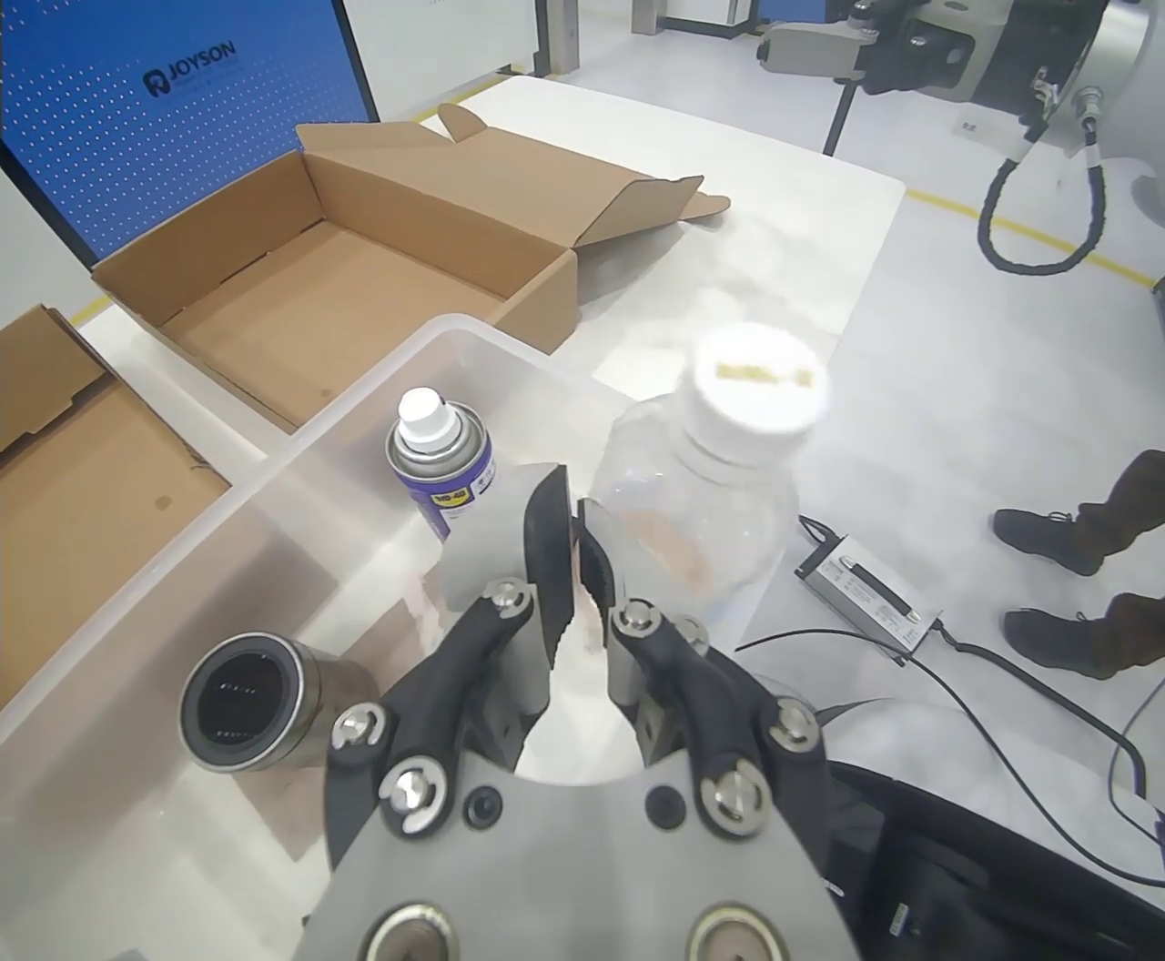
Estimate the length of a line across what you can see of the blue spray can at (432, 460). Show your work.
True span ≈ 4.0 cm
Edge pixels: (401, 482), (483, 426)
Span in the image = √((483 - 401)² + (482 - 426)²) = 99 px
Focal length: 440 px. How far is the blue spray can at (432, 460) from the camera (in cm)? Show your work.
Distance from the camera = focal length × true span / span in the image = 440 × 4.0 / 99 = 17.8 cm
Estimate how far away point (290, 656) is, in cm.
16.6
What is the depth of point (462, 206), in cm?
33.4
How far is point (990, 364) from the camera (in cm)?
134.7
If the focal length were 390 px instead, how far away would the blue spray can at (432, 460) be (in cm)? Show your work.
Distance from the camera = focal length × true span / span in the image = 390 × 4.0 / 99 = 15.8 cm
